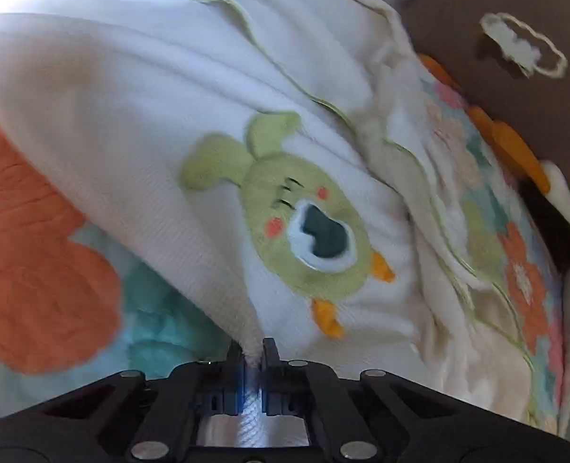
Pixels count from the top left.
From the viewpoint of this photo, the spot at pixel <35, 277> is 12 cm away.
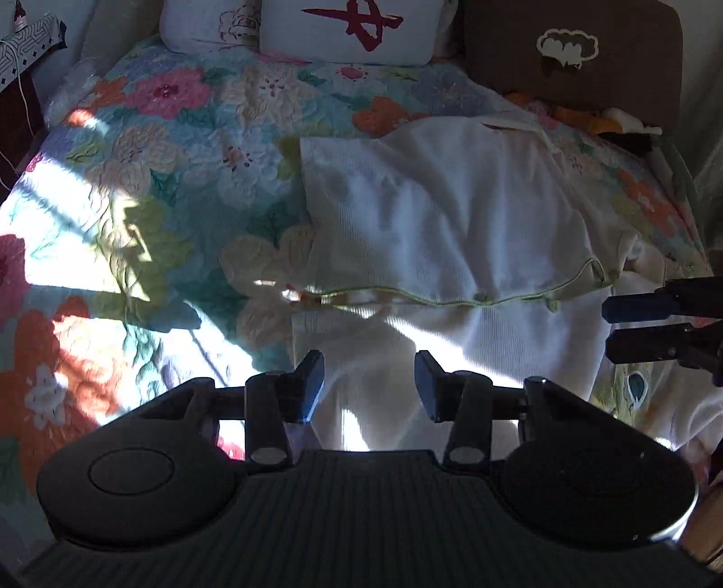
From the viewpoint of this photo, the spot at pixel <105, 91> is 39 cm away.
